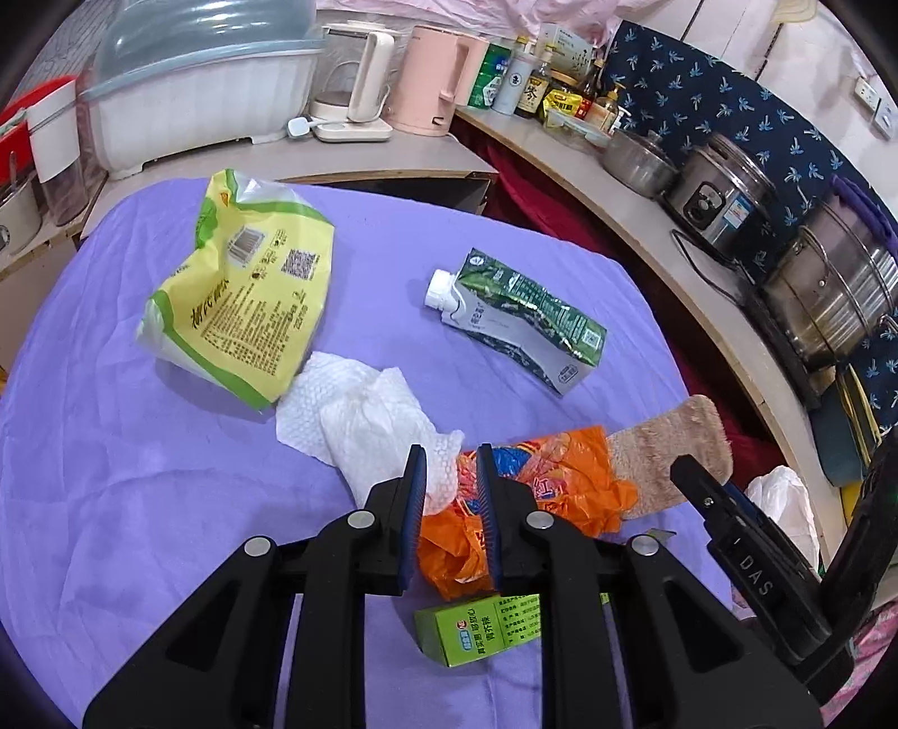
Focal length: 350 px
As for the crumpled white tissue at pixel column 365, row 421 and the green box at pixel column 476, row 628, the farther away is the crumpled white tissue.
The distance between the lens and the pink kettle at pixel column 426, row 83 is 0.50 m.
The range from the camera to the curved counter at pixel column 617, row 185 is 0.62 m.
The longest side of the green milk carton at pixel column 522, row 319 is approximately 0.13 m.
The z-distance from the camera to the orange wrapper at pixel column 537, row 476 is 0.20 m.
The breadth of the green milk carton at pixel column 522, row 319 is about 0.06 m.
